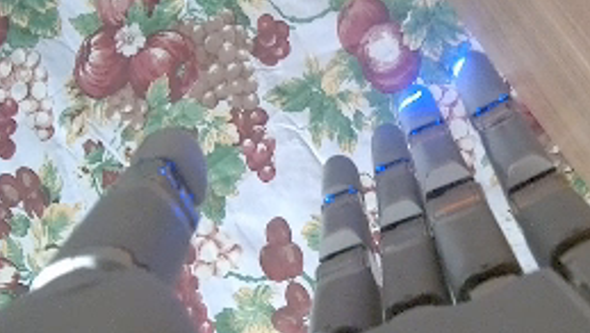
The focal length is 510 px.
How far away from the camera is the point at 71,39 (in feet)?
1.884

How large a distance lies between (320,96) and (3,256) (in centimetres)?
34.5

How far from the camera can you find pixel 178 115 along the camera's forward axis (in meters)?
0.535

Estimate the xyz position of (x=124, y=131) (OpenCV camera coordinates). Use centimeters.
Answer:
(-16.1, -3.1, 54.9)

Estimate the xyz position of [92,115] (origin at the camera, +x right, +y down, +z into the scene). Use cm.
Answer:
(-19.3, -4.6, 56.0)

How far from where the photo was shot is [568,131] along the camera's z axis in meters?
0.394

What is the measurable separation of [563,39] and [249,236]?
323 millimetres

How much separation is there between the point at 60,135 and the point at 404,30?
1.164ft

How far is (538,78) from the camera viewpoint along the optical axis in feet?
1.253

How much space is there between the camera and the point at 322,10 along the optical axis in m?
0.510

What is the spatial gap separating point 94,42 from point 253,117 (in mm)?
180

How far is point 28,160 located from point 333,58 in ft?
1.048

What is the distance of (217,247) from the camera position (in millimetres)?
512

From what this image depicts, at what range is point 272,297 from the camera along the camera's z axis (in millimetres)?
493

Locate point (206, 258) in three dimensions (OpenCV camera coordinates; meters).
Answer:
(-0.079, 0.082, 0.514)

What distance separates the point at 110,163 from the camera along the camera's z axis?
54.9 centimetres

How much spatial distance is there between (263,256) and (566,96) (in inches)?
11.85

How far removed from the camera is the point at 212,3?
1.766 ft
